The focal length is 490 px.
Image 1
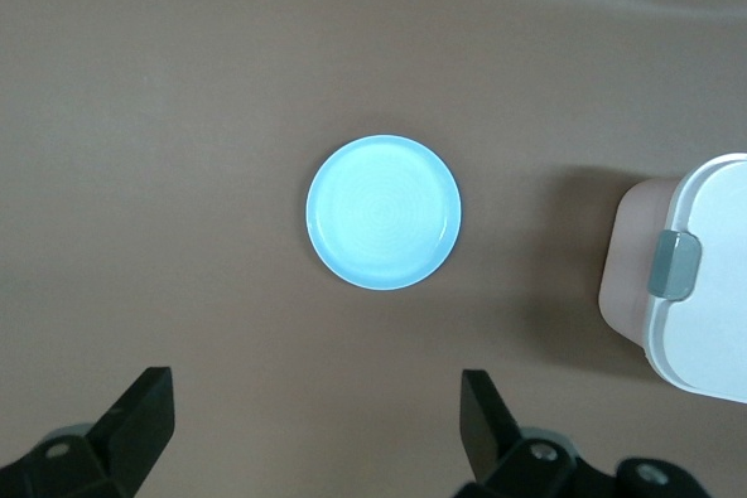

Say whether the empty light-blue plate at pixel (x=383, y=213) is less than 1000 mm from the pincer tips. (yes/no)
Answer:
yes
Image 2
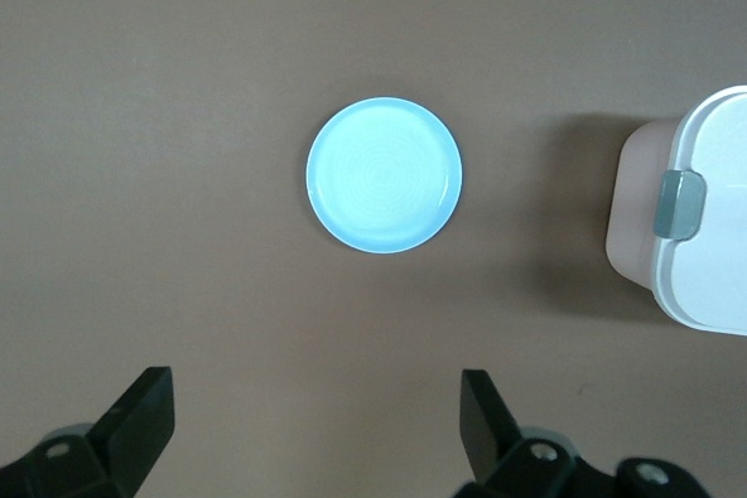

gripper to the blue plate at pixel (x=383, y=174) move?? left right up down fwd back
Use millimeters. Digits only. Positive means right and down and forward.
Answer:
54, -69, 439
